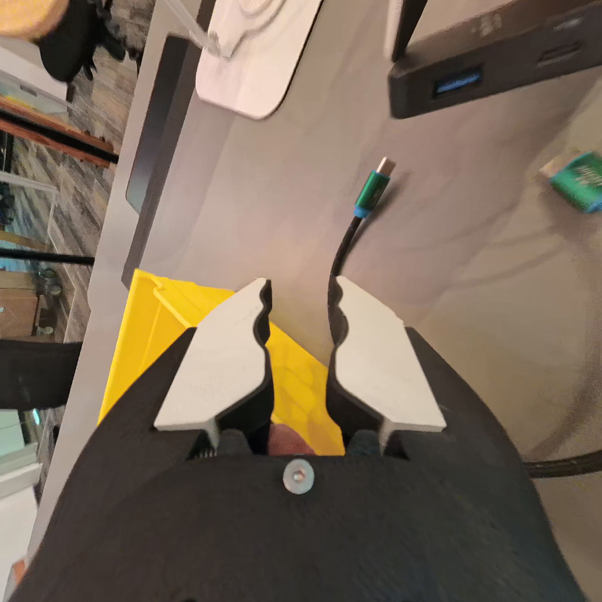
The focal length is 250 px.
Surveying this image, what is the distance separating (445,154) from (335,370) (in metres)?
0.180

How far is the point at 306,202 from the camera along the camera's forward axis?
0.239 meters

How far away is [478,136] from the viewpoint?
16.4 cm

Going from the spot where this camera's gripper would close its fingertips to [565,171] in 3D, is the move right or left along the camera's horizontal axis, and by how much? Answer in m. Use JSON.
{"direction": "right", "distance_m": 0.139}

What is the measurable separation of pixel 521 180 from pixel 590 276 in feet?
0.215

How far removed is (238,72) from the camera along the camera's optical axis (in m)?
0.283

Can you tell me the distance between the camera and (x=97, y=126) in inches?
91.83

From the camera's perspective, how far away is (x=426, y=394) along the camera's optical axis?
0.224ft

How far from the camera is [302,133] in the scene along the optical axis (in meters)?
0.240

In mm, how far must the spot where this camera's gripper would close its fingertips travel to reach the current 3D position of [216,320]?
60

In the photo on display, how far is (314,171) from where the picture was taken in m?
0.233

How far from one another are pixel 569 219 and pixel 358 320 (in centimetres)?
14.6

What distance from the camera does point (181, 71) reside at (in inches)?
13.88

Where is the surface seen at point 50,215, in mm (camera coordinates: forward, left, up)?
(3227, 3195, 1092)

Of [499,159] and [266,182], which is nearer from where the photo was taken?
[499,159]

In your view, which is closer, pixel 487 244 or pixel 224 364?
pixel 224 364

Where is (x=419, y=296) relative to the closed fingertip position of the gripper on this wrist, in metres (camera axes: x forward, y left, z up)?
(0.042, -0.086, -0.007)

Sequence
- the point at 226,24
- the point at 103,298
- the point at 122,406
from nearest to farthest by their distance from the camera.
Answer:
the point at 122,406 → the point at 226,24 → the point at 103,298

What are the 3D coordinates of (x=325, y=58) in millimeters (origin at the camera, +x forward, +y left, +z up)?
(225, -22, 216)

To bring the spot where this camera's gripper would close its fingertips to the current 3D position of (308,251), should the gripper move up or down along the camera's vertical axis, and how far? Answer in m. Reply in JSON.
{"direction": "up", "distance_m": 0.036}

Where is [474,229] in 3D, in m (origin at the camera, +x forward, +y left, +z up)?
(0.165, -0.114, 0.047)

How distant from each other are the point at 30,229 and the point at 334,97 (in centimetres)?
555.1

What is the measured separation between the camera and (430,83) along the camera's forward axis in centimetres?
7.8

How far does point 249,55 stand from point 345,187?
0.653 ft

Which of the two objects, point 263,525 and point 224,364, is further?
point 224,364

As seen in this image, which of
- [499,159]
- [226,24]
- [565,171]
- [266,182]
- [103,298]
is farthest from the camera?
[103,298]

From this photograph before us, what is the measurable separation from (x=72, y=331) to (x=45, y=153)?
252.4 centimetres
